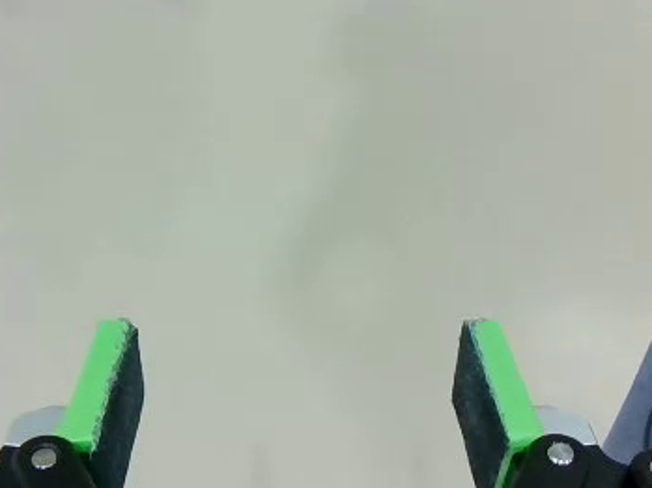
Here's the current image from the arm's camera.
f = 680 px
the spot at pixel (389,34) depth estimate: 29.9 cm.
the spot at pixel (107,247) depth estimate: 32.0 cm.
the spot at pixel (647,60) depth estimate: 31.0 cm.
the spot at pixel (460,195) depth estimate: 32.4 cm.
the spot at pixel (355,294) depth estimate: 33.6 cm.
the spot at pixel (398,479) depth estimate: 37.3 cm.
